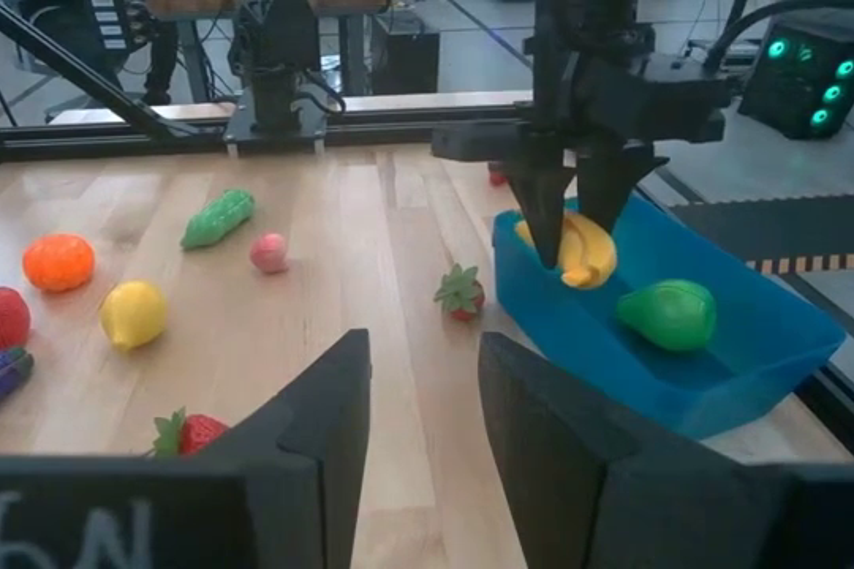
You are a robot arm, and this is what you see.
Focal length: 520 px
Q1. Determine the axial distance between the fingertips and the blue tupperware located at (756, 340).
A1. 195mm

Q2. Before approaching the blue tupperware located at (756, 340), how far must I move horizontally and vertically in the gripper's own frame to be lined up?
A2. right 231mm / down 93mm

